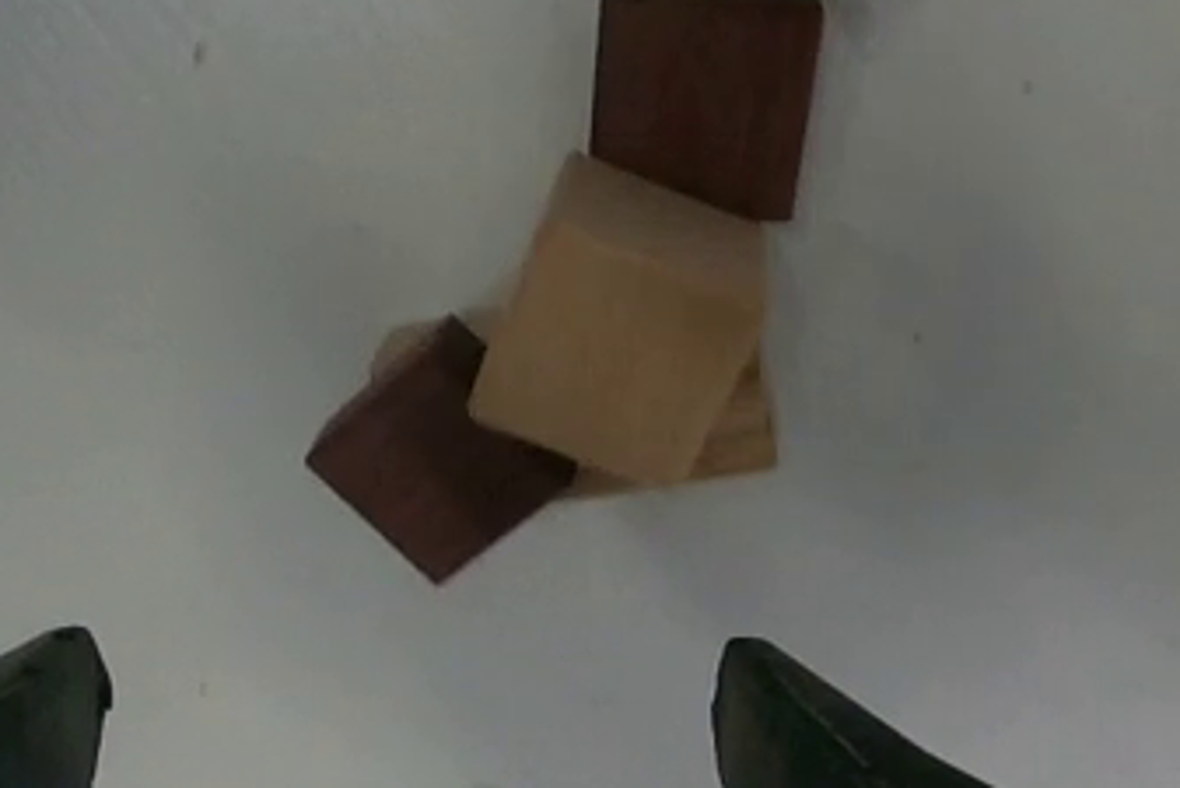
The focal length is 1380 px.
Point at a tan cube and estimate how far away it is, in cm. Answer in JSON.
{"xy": [618, 313], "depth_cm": 17.3}
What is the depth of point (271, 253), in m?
0.23
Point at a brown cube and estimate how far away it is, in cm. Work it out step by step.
Pixel: (705, 89)
Endpoints: (594, 84), (810, 107)
Apparent size = sqrt((810 - 594)**2 + (107 - 84)**2) = 217 px
True size ~ 2.9 cm
Depth = focal length * true size / apparent size = 1380 * 2.9 / 217 = 18.4 cm
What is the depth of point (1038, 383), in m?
0.21
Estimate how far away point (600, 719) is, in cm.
26.2
